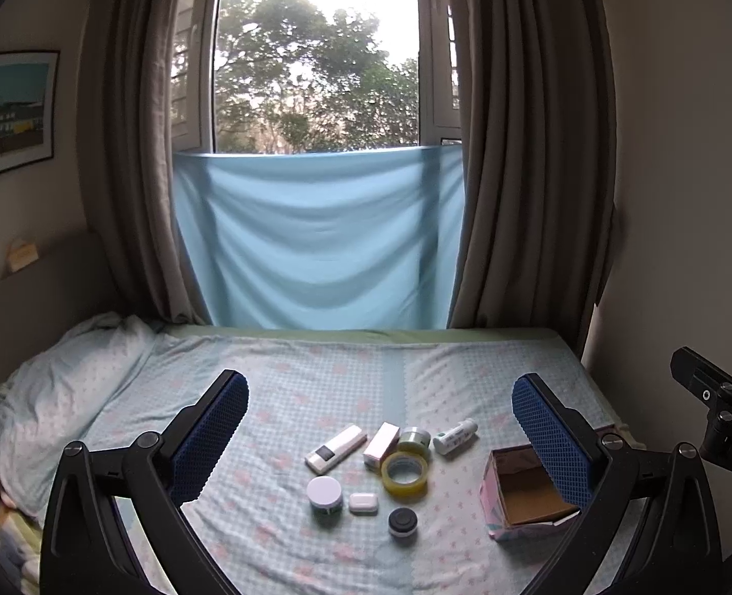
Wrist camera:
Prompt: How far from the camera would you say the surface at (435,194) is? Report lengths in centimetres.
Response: 111.8

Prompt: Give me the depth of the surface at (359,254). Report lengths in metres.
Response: 1.238

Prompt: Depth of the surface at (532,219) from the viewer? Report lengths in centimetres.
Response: 92.6

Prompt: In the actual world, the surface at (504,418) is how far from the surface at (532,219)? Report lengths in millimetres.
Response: 644

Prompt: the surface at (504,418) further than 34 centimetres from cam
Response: yes

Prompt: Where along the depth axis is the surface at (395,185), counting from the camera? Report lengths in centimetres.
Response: 111.6

